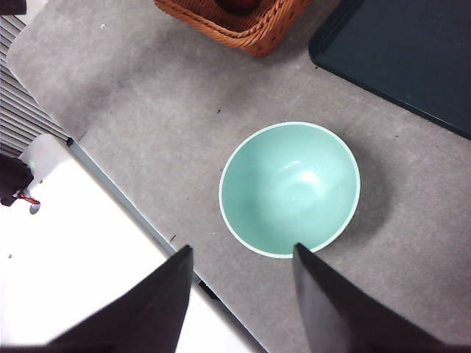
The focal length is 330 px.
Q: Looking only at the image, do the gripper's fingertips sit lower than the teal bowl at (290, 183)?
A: yes
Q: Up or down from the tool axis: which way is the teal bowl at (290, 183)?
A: down
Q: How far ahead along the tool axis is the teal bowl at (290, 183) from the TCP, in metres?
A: 0.197
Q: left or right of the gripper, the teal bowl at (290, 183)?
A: right
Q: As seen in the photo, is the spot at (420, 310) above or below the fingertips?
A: below
